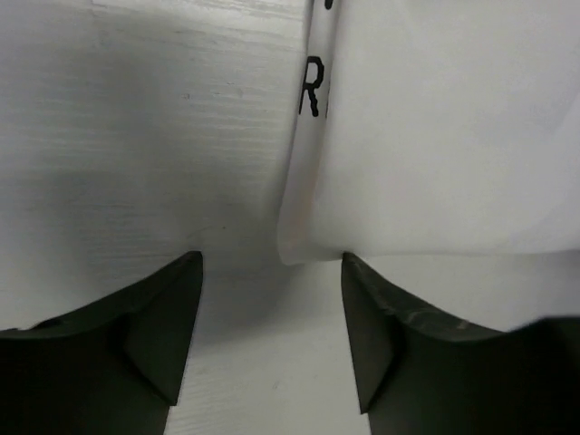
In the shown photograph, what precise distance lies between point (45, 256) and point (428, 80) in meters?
0.160

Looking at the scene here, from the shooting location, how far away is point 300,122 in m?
0.134

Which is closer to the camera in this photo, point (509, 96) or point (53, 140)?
point (53, 140)

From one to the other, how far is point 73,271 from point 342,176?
0.360ft

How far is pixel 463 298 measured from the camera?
228 millimetres

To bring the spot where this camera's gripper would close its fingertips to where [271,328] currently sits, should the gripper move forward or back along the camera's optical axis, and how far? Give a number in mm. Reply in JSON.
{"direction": "forward", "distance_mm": 35}

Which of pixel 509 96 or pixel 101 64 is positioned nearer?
pixel 101 64

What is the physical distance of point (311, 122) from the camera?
0.131 m

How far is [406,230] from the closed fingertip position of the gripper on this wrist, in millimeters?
64

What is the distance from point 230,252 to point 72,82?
0.084 m

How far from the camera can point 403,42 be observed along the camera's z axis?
0.128 meters

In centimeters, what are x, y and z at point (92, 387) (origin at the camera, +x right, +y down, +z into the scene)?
(-3.7, 3.2, 6.8)

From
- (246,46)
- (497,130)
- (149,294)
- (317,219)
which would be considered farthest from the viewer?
(497,130)

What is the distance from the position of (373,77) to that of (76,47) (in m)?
0.097

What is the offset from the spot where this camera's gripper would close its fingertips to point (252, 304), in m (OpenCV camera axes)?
(-0.010, 0.023, 0.023)

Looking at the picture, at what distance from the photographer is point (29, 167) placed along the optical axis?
4.48 inches

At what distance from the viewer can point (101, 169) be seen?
121 millimetres

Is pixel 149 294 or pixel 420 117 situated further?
pixel 420 117

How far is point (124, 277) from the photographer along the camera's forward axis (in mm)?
143

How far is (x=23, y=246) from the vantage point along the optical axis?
125 mm

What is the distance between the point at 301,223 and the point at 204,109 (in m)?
0.058

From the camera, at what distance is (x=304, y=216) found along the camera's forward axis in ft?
0.477

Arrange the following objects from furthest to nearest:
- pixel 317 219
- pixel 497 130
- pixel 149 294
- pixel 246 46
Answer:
pixel 497 130
pixel 317 219
pixel 246 46
pixel 149 294

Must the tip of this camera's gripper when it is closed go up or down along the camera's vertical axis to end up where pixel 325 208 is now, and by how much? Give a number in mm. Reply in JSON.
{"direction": "up", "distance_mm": 22}

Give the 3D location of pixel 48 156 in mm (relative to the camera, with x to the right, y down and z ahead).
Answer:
(-76, -21, 114)

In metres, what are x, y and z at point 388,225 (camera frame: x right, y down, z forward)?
(0.046, 0.002, 0.154)
